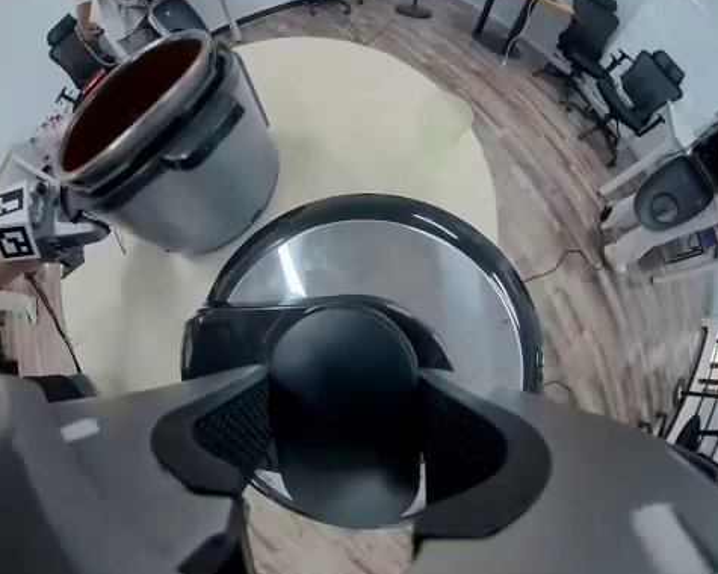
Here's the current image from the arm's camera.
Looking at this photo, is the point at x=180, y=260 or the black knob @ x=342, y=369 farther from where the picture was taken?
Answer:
the point at x=180, y=260
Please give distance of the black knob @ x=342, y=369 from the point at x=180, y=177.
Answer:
Best guess: 8.5 inches.
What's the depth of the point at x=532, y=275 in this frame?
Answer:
44.5 inches.
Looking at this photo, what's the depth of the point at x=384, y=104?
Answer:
It's about 14.6 inches away.
